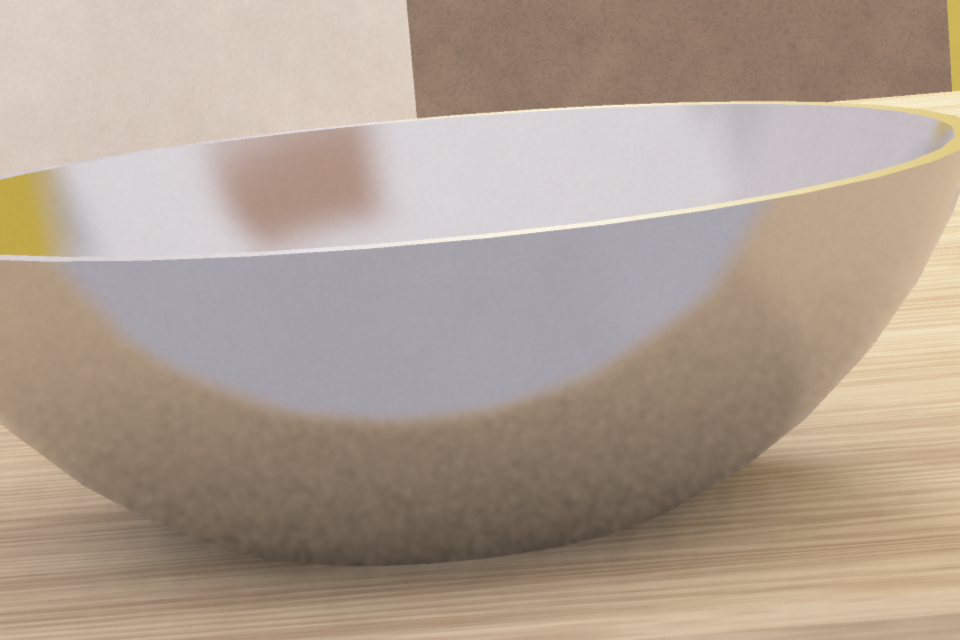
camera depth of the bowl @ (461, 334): 28.8 cm
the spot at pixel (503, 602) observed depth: 30.8 cm
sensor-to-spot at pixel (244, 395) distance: 29.6 cm
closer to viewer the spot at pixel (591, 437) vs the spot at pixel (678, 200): the spot at pixel (591, 437)
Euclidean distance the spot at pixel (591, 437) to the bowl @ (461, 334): 2.4 cm
